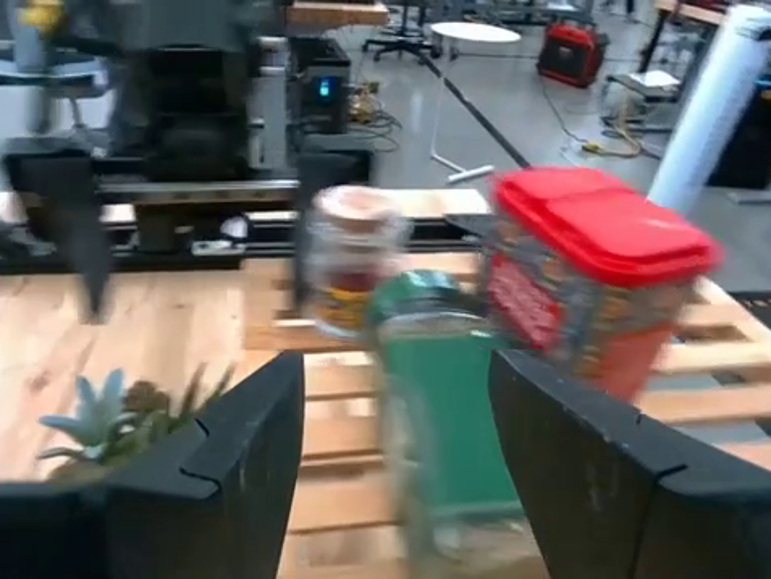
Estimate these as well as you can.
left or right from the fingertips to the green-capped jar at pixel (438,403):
right
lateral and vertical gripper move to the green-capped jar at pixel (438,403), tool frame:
15 mm to the right, then 26 mm down
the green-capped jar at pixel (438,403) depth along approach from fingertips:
31 mm
